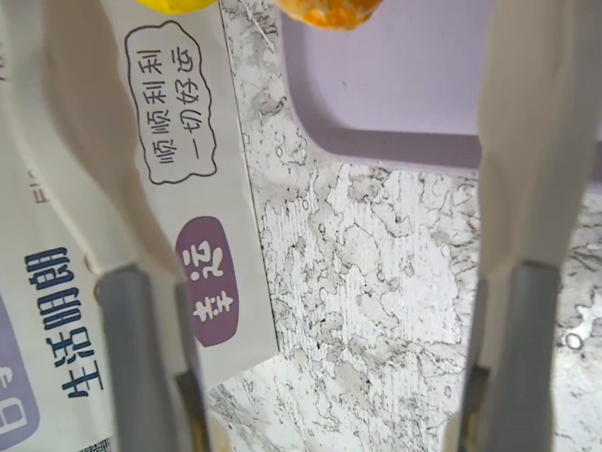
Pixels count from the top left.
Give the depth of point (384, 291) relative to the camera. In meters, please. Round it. 0.21
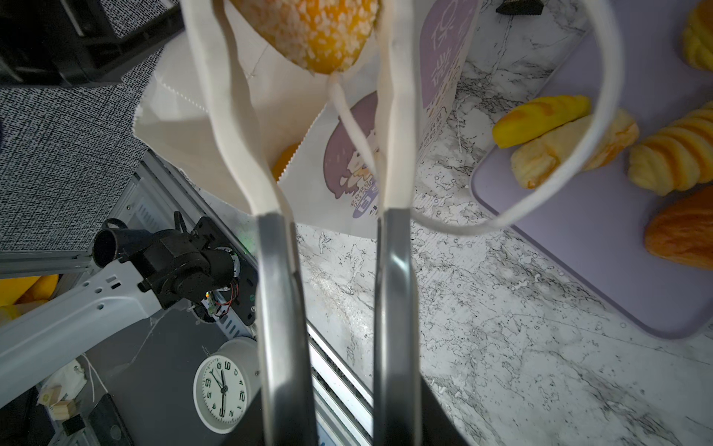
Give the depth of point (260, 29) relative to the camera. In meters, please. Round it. 0.09
